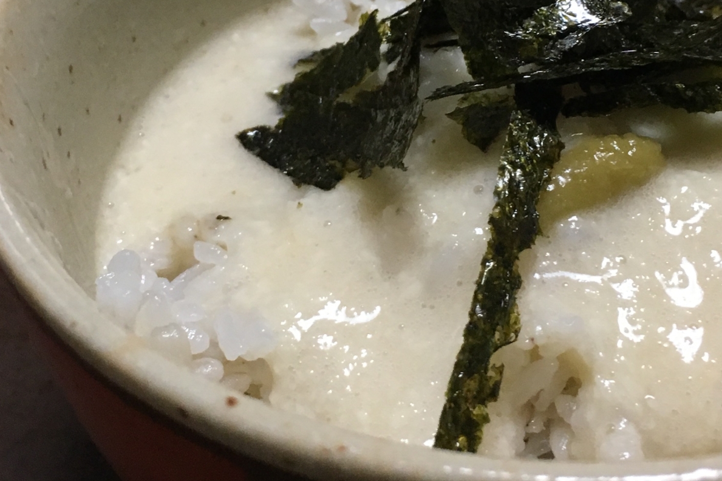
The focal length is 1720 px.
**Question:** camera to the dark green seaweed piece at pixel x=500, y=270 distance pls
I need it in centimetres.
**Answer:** 16.9 cm.

